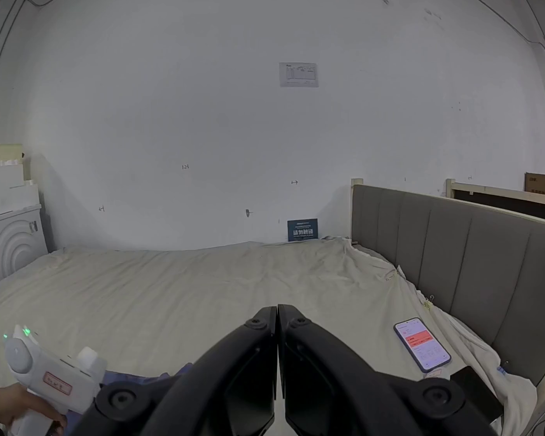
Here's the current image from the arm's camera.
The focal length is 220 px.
[INFO] the spot at (462, 154) depth (centimetres): 116.6
[INFO] the spot at (154, 237) range from camera (centimetres): 115.2
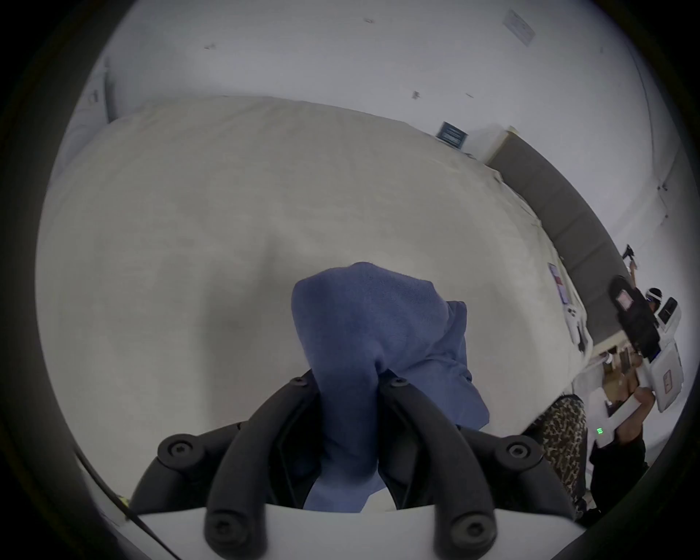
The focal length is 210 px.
[INFO] the spot at (204, 283) depth (centimetres): 18.3
[INFO] the spot at (450, 217) range from camera (centimetres): 40.5
